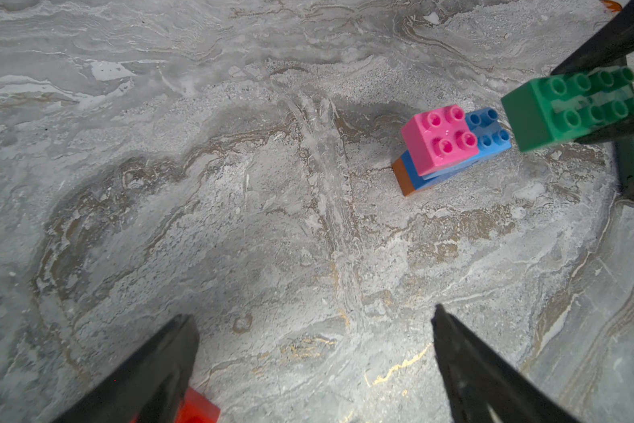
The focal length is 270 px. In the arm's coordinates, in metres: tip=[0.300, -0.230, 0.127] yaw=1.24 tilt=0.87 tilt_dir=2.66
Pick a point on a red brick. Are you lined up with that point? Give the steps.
Red brick: pixel (196, 412)
Spot straight below the gripper: (289, 312)
Gap right in the image ≈ -0.055 m
Gap up in the image ≈ -0.050 m
Image right, in the arm's axes = (cos(yaw), sin(yaw)) = (cos(1.24), sin(1.24)) = (0.325, 0.946)
Image up, in the arm's axes = (-sin(yaw), cos(yaw)) = (-0.946, 0.325)
Move = gap right · image right + gap up · image up = -0.055 · (0.325, 0.946) + (-0.050) · (-0.946, 0.325) = (0.029, -0.068) m
New position = tip + move = (0.300, -0.230) + (0.029, -0.068) = (0.329, -0.298) m
Length of the move = √(0.029² + (-0.068)²) = 0.074 m
Lined up (within 0.02 m)? 0.074 ≥ 0.02, so no
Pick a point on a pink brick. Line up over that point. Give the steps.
Pink brick: pixel (438, 139)
Spot straight below the gripper: (289, 312)
Gap right in the image ≈ 0.078 m
Gap up in the image ≈ 0.090 m
Image right, in the arm's axes = (cos(yaw), sin(yaw)) = (cos(1.24), sin(1.24)) = (0.325, 0.946)
Image up, in the arm's axes = (-sin(yaw), cos(yaw)) = (-0.946, 0.325)
Move = gap right · image right + gap up · image up = 0.078 · (0.325, 0.946) + 0.090 · (-0.946, 0.325) = (-0.060, 0.103) m
New position = tip + move = (0.300, -0.230) + (-0.060, 0.103) = (0.240, -0.127) m
Length of the move = √((-0.060)² + 0.103²) = 0.119 m
Lined up already (within 0.02 m)? 0.119 ≥ 0.02, so no
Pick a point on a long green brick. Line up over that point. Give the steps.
Long green brick: pixel (553, 114)
Spot straight below the gripper: (289, 312)
Gap right in the image ≈ 0.124 m
Gap up in the image ≈ 0.091 m
Image right, in the arm's axes = (cos(yaw), sin(yaw)) = (cos(1.24), sin(1.24)) = (0.325, 0.946)
Image up, in the arm's axes = (-sin(yaw), cos(yaw)) = (-0.946, 0.325)
Move = gap right · image right + gap up · image up = 0.124 · (0.325, 0.946) + 0.091 · (-0.946, 0.325) = (-0.046, 0.147) m
New position = tip + move = (0.300, -0.230) + (-0.046, 0.147) = (0.254, -0.083) m
Length of the move = √((-0.046)² + 0.147²) = 0.154 m
Lined up already (within 0.02 m)? 0.154 ≥ 0.02, so no
